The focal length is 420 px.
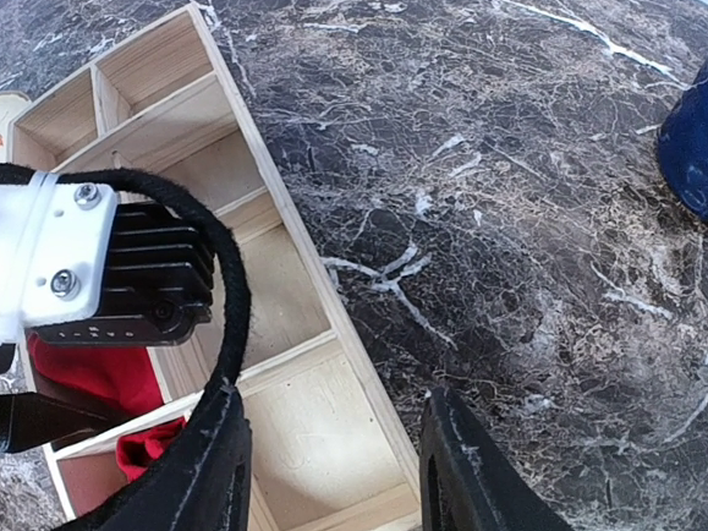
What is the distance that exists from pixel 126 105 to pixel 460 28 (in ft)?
0.784

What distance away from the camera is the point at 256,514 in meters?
0.166

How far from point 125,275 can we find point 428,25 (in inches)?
10.65

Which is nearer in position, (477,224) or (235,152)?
(477,224)

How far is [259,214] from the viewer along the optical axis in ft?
0.669

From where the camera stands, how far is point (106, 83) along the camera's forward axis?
220 mm

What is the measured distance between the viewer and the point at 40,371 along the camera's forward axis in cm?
16.0

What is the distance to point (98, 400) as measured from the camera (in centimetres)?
16.8

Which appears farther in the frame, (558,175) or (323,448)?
(558,175)

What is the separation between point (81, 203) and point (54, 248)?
0.013 m

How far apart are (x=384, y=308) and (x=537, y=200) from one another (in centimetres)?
10.5

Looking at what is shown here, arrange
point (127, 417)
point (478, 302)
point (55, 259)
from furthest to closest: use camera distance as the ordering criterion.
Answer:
point (478, 302) → point (127, 417) → point (55, 259)

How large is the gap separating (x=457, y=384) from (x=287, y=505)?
0.339ft

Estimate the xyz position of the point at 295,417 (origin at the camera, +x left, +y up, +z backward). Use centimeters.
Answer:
(2.8, -7.5, -19.5)

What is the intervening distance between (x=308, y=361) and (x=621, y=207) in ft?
0.644

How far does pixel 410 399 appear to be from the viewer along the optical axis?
19.4cm

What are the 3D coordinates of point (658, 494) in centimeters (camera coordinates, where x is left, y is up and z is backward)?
(-16.7, -12.4, -16.3)

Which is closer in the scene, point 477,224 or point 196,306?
point 196,306

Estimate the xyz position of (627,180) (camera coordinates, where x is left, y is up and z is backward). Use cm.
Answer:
(-16.8, 5.1, -21.6)

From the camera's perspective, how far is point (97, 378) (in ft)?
0.557

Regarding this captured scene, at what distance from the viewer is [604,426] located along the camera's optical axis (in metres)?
0.179

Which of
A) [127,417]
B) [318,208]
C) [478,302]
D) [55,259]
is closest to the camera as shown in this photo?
[55,259]

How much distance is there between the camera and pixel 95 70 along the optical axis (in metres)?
0.210
